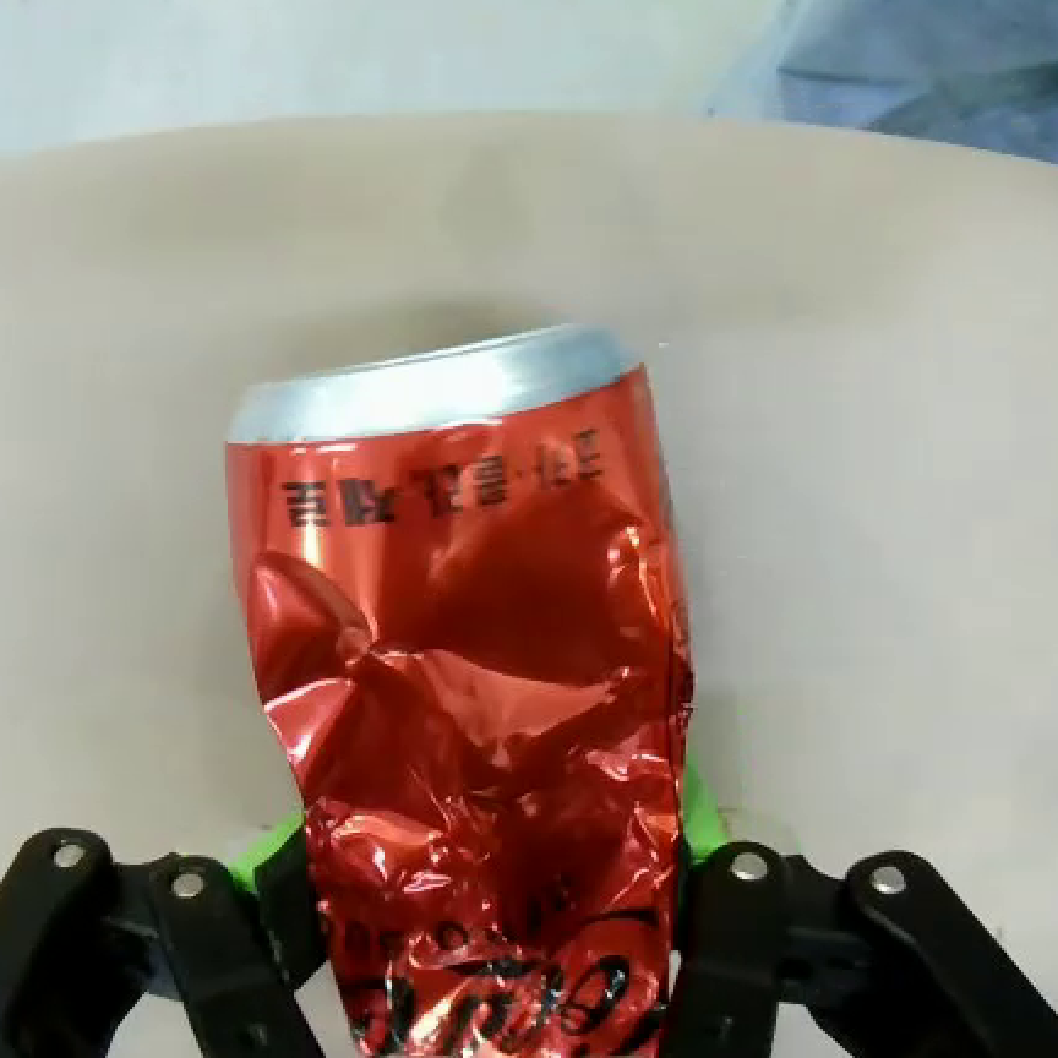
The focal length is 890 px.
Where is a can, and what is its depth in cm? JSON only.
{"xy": [454, 532], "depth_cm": 9.8}
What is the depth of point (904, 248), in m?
0.139
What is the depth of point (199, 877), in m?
0.103
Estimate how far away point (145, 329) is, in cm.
14.2
